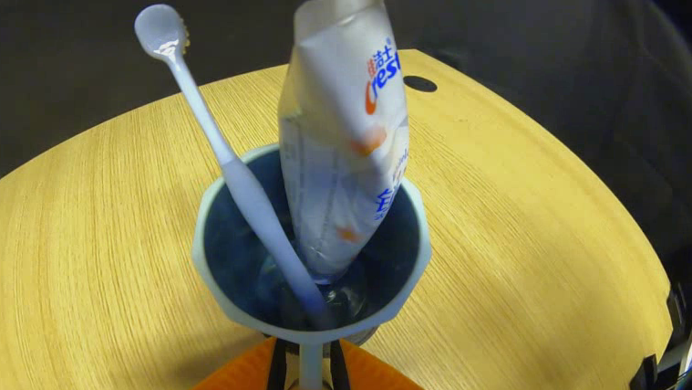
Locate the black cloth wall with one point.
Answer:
(526,17)

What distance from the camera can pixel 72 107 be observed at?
248 millimetres

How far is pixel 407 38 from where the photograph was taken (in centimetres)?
49.1

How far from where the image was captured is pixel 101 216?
244 millimetres

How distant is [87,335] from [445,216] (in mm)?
384

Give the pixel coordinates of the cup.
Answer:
[241,268]

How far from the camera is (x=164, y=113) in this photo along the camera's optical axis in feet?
1.198

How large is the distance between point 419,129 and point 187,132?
0.322 meters

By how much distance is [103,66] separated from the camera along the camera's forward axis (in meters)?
0.239

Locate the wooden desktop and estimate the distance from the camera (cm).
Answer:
(70,247), 21.1 cm

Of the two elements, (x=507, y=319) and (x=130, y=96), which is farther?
(x=130, y=96)

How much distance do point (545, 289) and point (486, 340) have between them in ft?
0.334

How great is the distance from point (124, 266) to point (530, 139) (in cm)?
60.1

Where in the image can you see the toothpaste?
(344, 128)

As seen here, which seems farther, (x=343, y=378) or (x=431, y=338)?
(x=431, y=338)

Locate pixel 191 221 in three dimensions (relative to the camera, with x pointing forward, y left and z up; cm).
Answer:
(26.1, 15.4, -2.8)

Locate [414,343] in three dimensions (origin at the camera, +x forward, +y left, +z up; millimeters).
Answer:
(205, -60, -135)

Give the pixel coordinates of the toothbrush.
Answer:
[222, 146]

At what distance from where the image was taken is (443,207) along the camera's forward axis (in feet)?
0.978

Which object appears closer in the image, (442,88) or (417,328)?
(417,328)

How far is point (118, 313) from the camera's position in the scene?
18.2cm

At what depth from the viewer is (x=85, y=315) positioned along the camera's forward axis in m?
0.169
